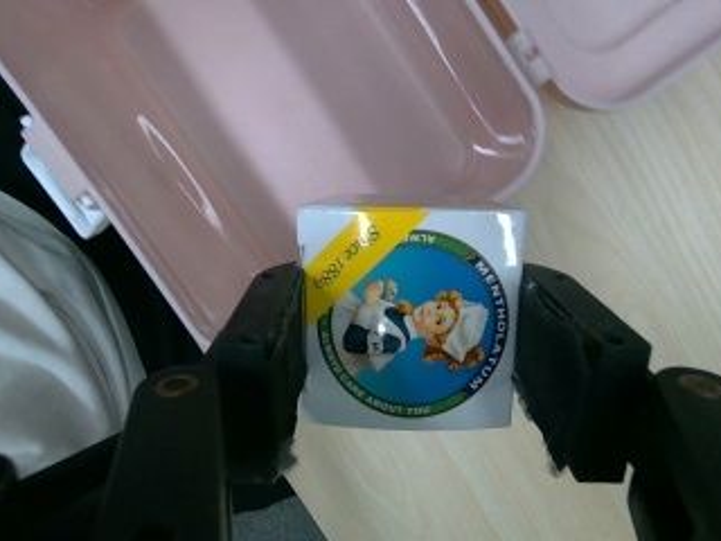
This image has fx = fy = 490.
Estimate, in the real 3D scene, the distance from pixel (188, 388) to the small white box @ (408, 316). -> 3.6 centimeters
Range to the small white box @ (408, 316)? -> 8.2 centimeters
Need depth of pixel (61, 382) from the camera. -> 34.1 centimeters
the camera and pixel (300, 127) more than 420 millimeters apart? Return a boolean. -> false
